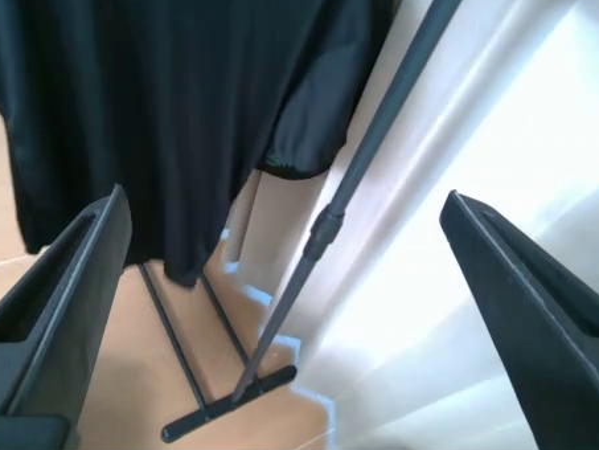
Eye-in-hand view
> quick check: pixel (327, 391) or pixel (388, 43) closer to cam?
A. pixel (327, 391)
B. pixel (388, 43)
B
> Looking at this photo, what's the depth of pixel (228, 301)?
A. 129.6 centimeters
B. 74.3 centimeters
A
> How far away from the viewer does pixel (440, 440) sit?
A. 37.8 centimeters
B. 55.7 centimeters
C. 82.1 centimeters
D. 25.6 centimeters
C
> Work out how far pixel (410, 339) is from the camera's viewpoint.
A. 132.0 centimeters
B. 84.9 centimeters
B
> Give me the range from the camera to pixel (456, 279).
A. 129.4 centimeters
B. 69.2 centimeters
B
> What's the camera depth reading for pixel (499, 147)?
A. 259.2 centimeters
B. 121.0 centimeters
C. 56.4 centimeters
C
